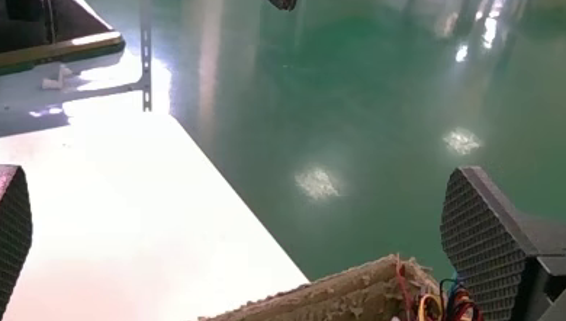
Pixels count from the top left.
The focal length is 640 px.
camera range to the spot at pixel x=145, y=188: 969 millimetres
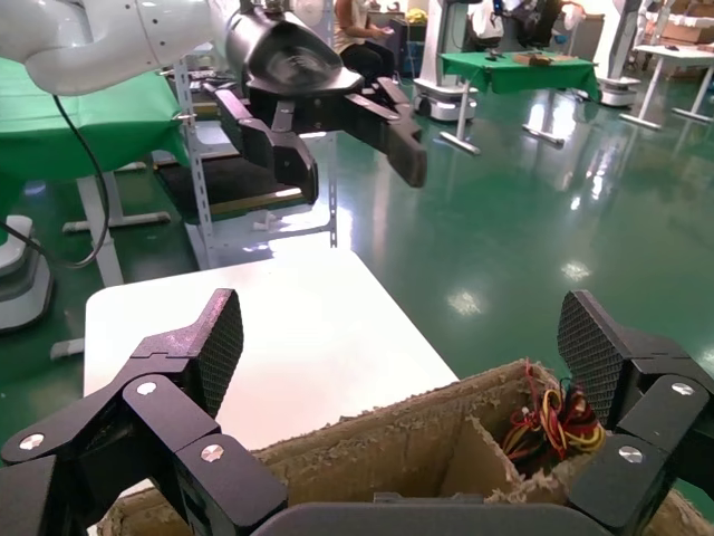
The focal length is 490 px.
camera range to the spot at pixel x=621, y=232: 2765 millimetres
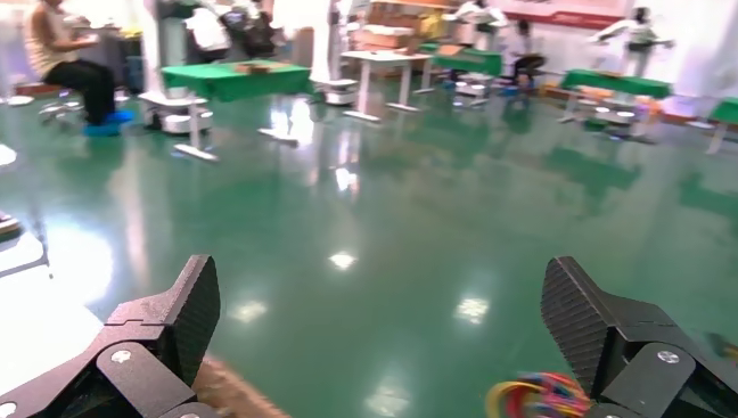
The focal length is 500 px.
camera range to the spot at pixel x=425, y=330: 2153 millimetres
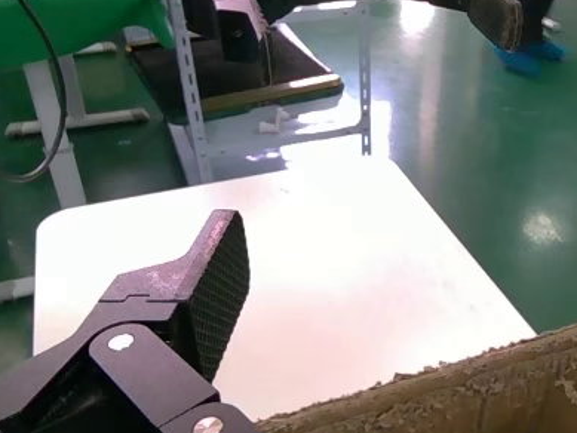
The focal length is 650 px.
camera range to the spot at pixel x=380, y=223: 1007 millimetres
